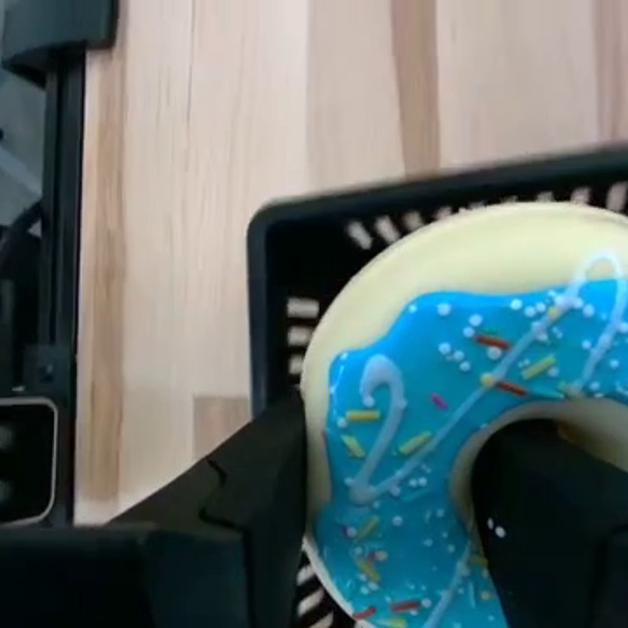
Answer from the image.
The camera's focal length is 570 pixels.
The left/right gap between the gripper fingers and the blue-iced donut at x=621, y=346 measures 1.1 in to the right.
